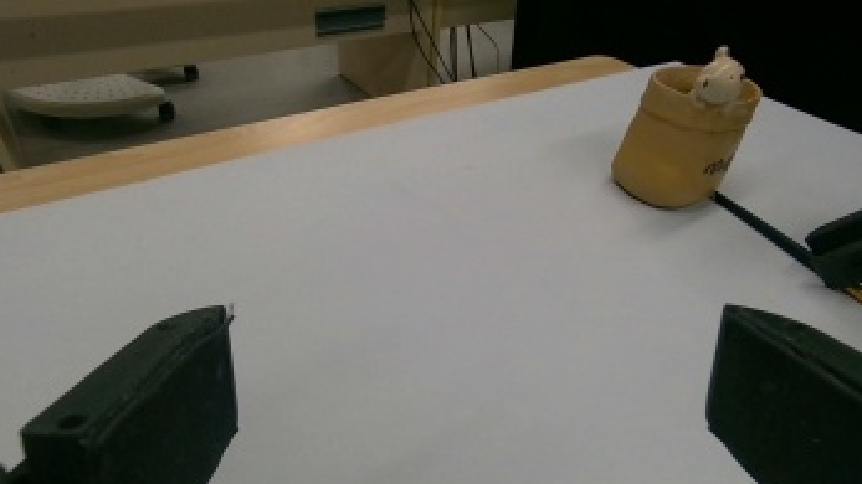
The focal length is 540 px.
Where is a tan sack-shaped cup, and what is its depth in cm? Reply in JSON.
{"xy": [671, 160], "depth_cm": 36.2}
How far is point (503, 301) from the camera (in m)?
0.30
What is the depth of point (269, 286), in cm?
29.7
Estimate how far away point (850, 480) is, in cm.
6.7
